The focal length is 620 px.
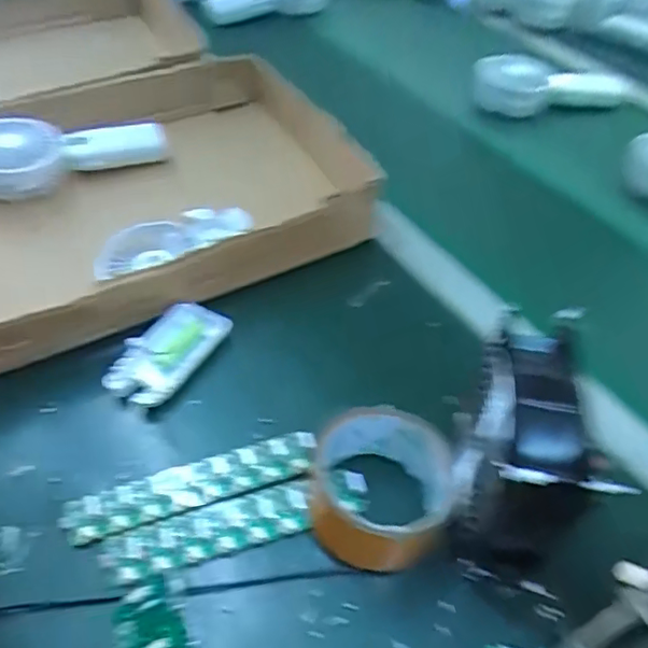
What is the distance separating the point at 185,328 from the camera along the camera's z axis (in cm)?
48.9

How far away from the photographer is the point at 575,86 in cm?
75.1

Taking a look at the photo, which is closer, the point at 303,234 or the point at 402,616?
the point at 402,616

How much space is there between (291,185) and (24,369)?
35.3 cm

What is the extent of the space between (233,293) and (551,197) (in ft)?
1.145

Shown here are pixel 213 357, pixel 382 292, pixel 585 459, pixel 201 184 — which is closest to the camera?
pixel 585 459

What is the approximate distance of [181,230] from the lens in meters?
0.555

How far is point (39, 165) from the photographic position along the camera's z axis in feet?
1.938

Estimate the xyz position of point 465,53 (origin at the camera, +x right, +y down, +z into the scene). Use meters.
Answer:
(0.245, -0.468, 1.080)

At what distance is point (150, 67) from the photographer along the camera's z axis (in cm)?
70.9

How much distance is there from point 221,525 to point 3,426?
181mm

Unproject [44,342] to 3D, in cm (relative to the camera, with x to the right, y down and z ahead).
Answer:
(-20.7, 1.4, 46.6)

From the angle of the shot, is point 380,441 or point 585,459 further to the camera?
point 380,441

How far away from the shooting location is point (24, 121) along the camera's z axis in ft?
1.943

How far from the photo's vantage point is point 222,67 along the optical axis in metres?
0.669

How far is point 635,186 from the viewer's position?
634mm

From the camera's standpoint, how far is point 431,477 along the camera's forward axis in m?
0.399

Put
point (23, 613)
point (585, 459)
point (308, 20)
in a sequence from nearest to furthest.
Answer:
point (585, 459) < point (23, 613) < point (308, 20)

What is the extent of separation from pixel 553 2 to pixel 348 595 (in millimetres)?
899

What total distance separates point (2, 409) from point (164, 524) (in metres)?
0.161

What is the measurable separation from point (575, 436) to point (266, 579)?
0.199 meters

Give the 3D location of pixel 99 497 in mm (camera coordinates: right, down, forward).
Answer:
(-142, 110, 396)

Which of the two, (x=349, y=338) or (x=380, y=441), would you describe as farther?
(x=349, y=338)
